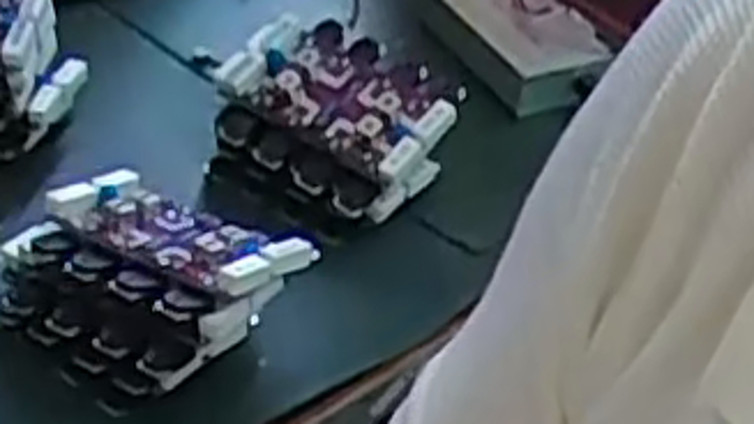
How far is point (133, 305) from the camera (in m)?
0.56
